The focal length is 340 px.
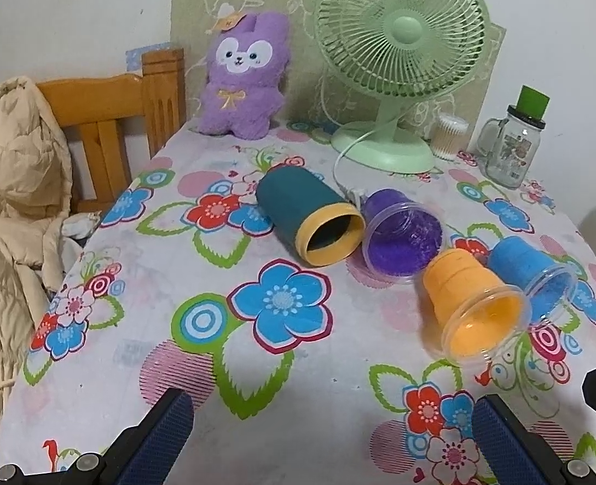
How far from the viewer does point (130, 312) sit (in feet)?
0.829

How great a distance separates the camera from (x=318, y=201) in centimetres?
29.2

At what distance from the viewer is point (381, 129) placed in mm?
504

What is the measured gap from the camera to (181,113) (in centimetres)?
57.5

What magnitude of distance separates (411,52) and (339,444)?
0.404m

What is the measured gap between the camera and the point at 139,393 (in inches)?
7.84

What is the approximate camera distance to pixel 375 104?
23.35 inches

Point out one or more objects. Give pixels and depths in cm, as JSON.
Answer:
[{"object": "green desk fan", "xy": [398, 55], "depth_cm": 34.9}, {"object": "green lid", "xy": [533, 102], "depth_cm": 42.5}, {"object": "blue cup", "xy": [534, 269], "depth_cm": 24.4}, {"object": "orange cup", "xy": [472, 304], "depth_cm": 20.3}, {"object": "purple cup", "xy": [400, 236], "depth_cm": 33.9}, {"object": "purple plush toy", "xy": [244, 77], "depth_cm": 47.6}]

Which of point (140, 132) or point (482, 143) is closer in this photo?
point (482, 143)

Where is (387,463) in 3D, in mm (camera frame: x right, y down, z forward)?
(55, 138, 173)

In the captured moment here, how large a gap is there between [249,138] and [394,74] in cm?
25.4

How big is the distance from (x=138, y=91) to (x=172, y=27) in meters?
0.134

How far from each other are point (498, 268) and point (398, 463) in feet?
0.705

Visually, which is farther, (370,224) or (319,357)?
(370,224)

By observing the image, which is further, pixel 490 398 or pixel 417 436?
pixel 417 436

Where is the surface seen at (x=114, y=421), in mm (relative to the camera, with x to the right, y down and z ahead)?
(-129, 114, 180)

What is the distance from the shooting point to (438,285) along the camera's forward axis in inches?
9.91

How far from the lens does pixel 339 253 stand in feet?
1.048
